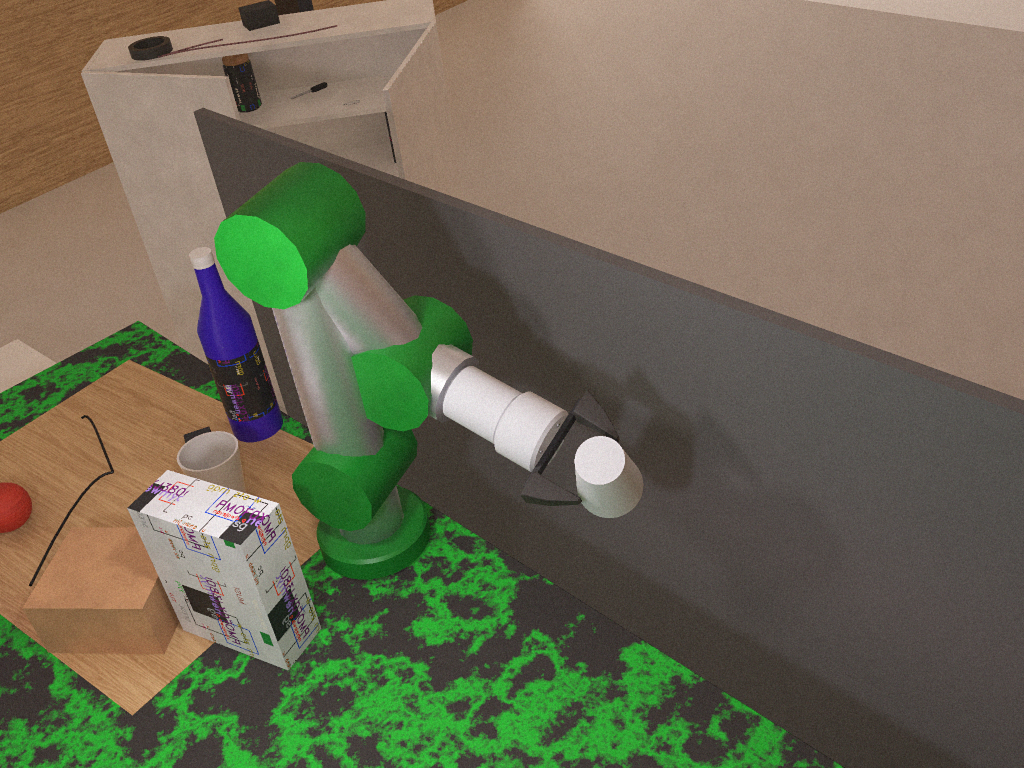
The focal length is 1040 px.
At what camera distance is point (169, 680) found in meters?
1.199

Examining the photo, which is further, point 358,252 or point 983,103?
point 983,103

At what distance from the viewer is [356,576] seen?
1.285 meters

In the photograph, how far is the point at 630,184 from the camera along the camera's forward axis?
152.63 inches

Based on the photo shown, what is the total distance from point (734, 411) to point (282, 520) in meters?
0.530

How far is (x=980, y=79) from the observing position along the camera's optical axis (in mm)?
4274

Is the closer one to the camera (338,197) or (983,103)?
(338,197)

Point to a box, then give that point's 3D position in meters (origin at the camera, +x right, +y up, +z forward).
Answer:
[227, 567], at (-0.304, -0.196, 1.110)

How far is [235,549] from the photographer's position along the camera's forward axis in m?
1.079

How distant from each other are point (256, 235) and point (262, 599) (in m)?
0.392

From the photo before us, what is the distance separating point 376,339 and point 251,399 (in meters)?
0.444

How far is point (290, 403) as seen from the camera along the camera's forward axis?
2.167 meters

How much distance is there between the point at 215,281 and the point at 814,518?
83.3 cm

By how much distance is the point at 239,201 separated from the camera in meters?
1.857

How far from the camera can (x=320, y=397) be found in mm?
1154

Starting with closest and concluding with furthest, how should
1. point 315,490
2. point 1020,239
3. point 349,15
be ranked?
point 315,490
point 349,15
point 1020,239

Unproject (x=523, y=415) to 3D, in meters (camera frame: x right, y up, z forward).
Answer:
(0.012, -0.034, 1.106)

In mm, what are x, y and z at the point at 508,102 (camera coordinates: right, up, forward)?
(-16, 1262, 4654)
